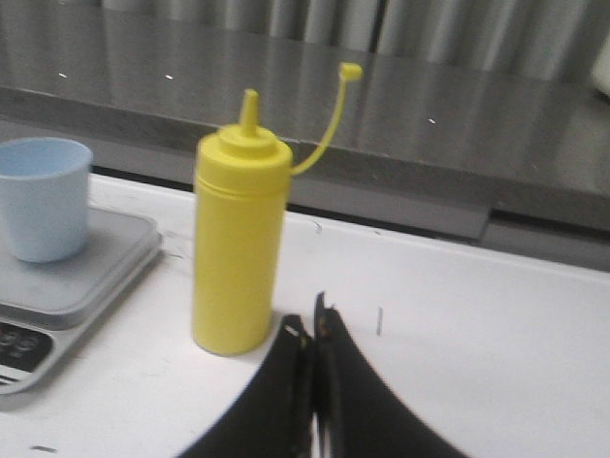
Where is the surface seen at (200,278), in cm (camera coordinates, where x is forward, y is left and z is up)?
(34.5, 7.6, -3.5)

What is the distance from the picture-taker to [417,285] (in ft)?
1.571

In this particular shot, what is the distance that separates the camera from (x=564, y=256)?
0.548m

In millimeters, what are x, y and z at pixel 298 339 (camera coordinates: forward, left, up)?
(98, 1, -22)

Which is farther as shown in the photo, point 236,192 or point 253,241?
point 253,241

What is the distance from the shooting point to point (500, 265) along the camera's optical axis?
531 millimetres

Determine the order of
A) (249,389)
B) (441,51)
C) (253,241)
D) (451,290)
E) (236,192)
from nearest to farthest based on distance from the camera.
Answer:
(249,389) < (236,192) < (253,241) < (451,290) < (441,51)

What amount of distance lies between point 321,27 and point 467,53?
32.3 cm

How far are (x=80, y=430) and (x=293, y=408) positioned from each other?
28.2 centimetres

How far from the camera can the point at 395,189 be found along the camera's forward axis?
537mm

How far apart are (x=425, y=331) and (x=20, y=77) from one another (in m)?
0.568

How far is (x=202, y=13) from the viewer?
110.7 centimetres

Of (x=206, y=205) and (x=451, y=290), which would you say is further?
(x=451, y=290)

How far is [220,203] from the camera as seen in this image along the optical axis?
1.019ft

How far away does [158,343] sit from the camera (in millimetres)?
374

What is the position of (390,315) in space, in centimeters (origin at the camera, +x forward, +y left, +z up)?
(43.5, -7.7, -7.8)

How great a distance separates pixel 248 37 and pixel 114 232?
2.359 feet

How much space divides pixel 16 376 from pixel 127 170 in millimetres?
332

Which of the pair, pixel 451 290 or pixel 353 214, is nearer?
pixel 451 290

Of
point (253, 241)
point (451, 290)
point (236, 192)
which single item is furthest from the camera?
point (451, 290)

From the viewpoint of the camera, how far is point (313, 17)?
1.041 meters

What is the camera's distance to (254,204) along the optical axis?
31.7cm

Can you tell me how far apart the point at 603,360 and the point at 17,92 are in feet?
2.201
